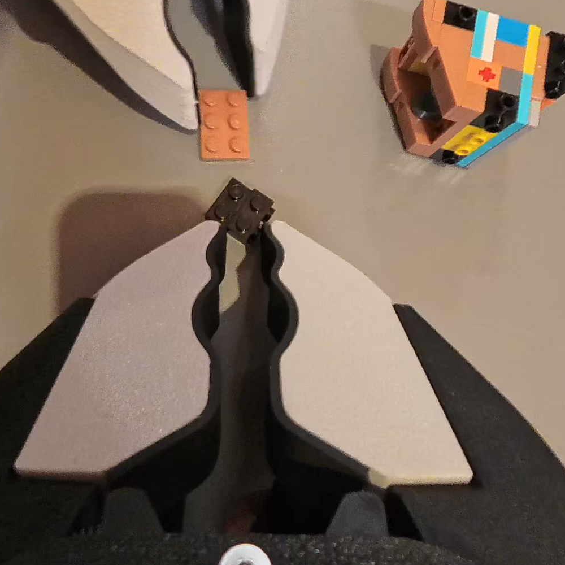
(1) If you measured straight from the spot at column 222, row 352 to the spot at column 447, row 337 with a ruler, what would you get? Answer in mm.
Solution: Roughly 74 millimeters.
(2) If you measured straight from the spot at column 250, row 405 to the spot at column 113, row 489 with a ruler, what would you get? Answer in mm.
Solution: Roughly 80 millimeters.
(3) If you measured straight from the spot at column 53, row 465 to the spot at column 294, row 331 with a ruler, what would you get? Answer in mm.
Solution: Roughly 46 millimeters.
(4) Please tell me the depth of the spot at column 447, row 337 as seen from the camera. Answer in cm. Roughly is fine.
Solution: Roughly 16 centimeters.
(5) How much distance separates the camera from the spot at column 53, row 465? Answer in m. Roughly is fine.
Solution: Roughly 0.06 meters.
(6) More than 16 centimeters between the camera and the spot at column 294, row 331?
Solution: No.
